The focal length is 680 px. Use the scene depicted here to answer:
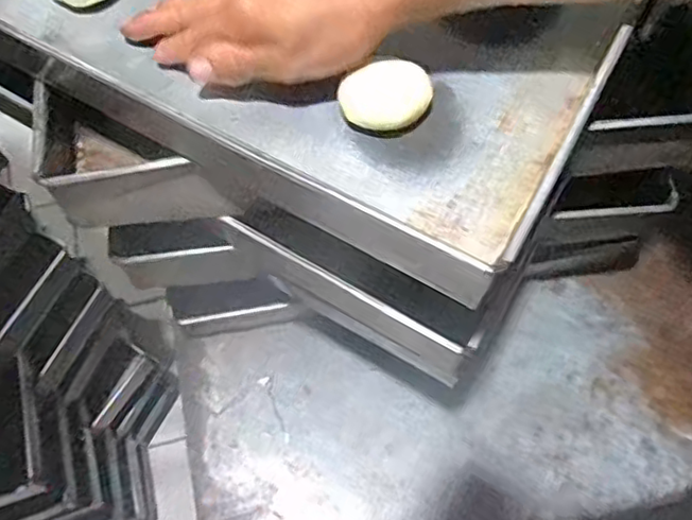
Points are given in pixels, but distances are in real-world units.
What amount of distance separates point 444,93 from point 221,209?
166 mm

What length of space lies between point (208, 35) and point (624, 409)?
502 millimetres

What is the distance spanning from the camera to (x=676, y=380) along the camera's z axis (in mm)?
655

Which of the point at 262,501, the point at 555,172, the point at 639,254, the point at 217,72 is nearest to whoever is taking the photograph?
the point at 555,172

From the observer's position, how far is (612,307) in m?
0.69

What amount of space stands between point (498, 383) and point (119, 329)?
64.1cm

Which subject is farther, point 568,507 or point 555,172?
point 568,507

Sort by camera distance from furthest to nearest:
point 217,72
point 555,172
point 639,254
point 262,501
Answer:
point 639,254, point 262,501, point 217,72, point 555,172

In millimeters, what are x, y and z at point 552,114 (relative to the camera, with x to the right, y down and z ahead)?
(129, -91, 422)

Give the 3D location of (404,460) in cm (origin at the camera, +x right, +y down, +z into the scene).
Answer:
(5.2, 17.8, 62.6)

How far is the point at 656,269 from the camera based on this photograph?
701mm

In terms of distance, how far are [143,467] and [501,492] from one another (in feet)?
2.67

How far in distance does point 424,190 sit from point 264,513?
13.62 inches

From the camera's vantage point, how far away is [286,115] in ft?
1.39

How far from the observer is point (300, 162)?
1.375ft

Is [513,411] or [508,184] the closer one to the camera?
[508,184]

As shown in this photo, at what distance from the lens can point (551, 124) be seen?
0.42 metres

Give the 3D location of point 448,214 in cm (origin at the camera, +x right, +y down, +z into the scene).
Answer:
(5.9, -2.6, 39.4)

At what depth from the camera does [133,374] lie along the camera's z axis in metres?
1.06

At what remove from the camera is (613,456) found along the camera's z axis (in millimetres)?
630

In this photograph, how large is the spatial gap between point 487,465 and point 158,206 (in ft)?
1.23

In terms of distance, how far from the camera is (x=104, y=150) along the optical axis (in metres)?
0.47

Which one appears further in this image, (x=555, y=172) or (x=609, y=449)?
(x=609, y=449)
